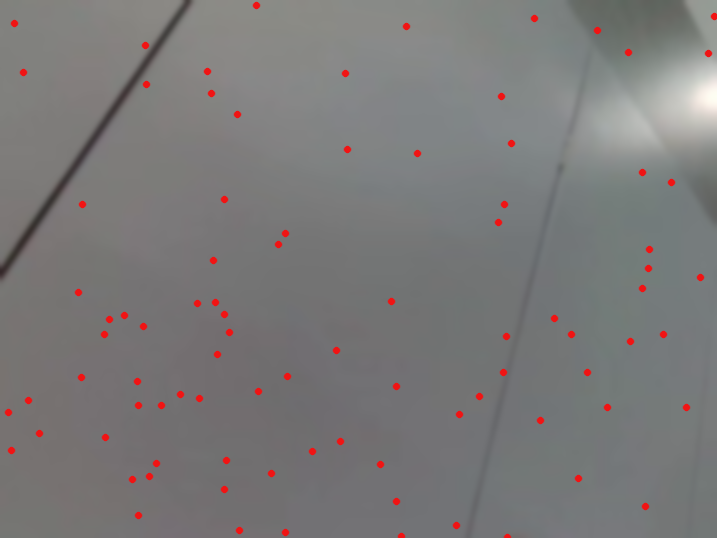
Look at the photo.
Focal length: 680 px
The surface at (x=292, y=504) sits 0.426 metres from the camera.
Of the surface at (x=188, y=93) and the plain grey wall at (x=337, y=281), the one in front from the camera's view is the surface at (x=188, y=93).
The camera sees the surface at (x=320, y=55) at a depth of 0.498 metres.
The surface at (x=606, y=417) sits 0.731 metres from the camera.
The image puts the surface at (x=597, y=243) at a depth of 0.773 metres.
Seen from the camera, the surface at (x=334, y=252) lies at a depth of 0.481 metres.
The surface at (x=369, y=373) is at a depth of 0.489 metres.
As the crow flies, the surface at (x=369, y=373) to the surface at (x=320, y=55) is 0.234 metres.
